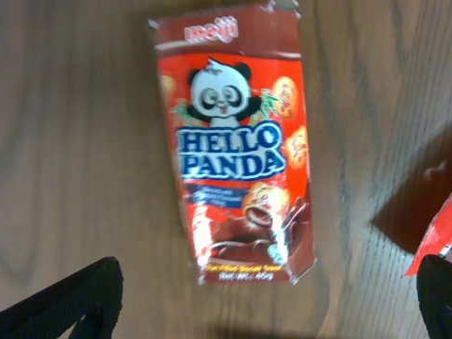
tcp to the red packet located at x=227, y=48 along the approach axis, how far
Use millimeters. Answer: Estimated 75 mm.
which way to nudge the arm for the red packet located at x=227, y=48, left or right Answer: It's left for the red packet located at x=227, y=48.
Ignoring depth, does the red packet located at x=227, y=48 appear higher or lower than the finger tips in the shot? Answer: In the shot, the red packet located at x=227, y=48 appears higher than the finger tips.
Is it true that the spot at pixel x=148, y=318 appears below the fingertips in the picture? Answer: Yes.
